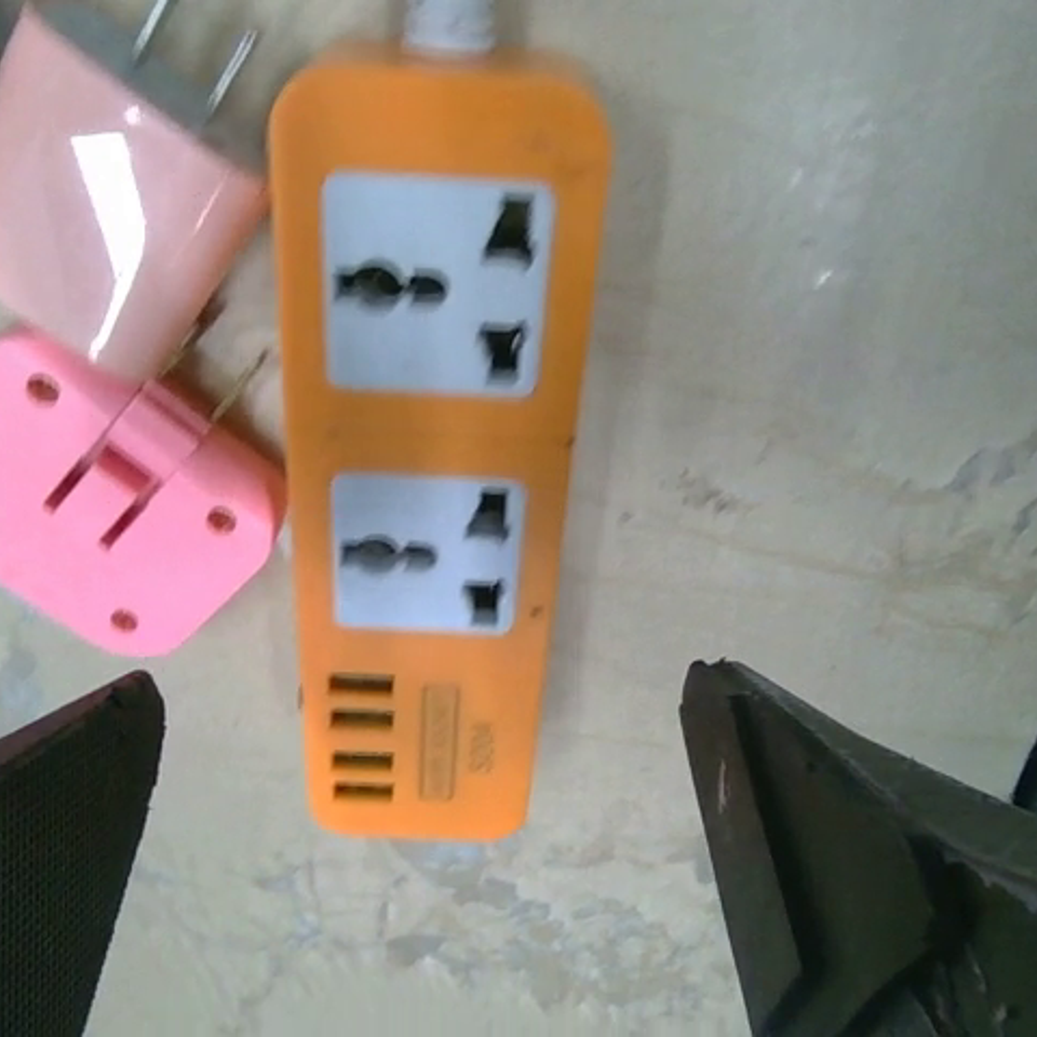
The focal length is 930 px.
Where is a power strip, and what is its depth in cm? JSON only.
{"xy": [437, 156], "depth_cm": 13.1}
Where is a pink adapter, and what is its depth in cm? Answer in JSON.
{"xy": [81, 485], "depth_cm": 17.8}
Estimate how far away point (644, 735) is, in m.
0.235
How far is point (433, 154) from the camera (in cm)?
13.1
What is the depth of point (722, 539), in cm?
20.3
